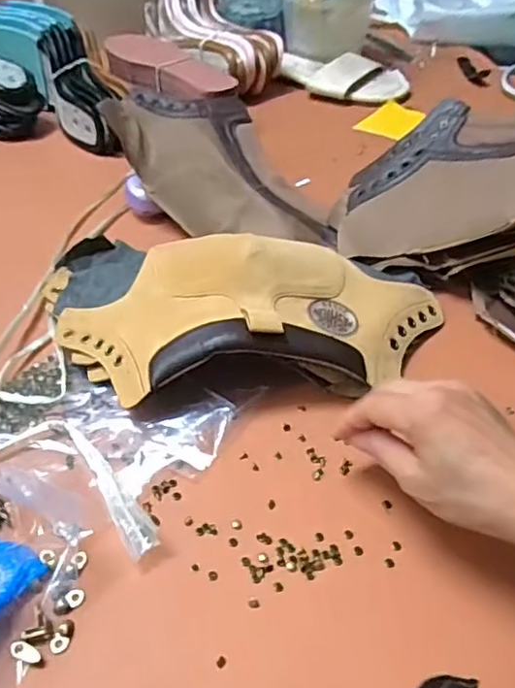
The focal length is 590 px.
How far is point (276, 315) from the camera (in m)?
0.42
